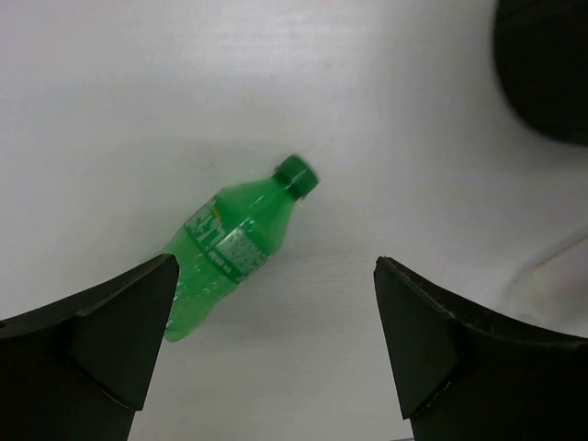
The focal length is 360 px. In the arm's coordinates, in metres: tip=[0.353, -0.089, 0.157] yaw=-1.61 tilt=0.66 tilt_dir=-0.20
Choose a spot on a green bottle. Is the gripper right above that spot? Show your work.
Green bottle: at (235, 231)
Where the gripper would land: (264, 223)
Error right in the picture: about -0.017 m
Error up in the picture: about -0.003 m
Picture right, in the arm's axes = (cos(yaw), sin(yaw)) = (cos(-1.61), sin(-1.61)) = (-0.039, -0.999)
Picture up, in the arm's axes = (-sin(yaw), cos(yaw)) = (0.999, -0.039)
Move = error right * picture right + error up * picture up = -0.017 * (-0.039, -0.999) + (-0.003) * (0.999, -0.039) = (-0.002, 0.017) m
Goal = tip + move = (0.353, -0.089) + (-0.002, 0.017) = (0.351, -0.072) m
Distance to move = sqrt((-0.002)^2 + 0.017^2) = 0.017 m
Lined up (within 0.02 m)? 0.017 < 0.02, so yes
